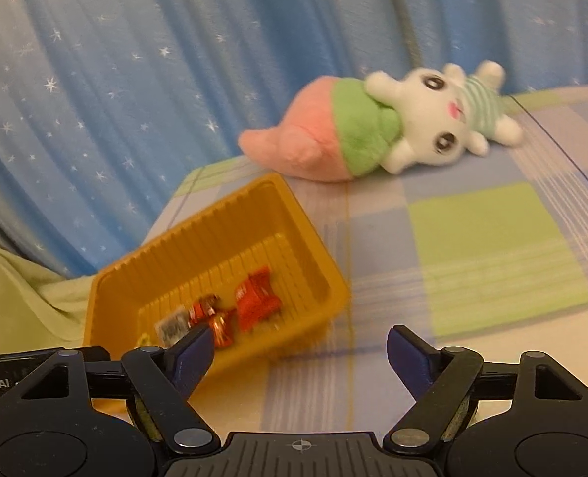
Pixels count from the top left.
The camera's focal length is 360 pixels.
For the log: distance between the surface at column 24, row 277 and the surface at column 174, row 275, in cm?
98.4

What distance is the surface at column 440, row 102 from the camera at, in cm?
39.1

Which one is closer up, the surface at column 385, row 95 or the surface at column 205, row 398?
surface at column 205, row 398

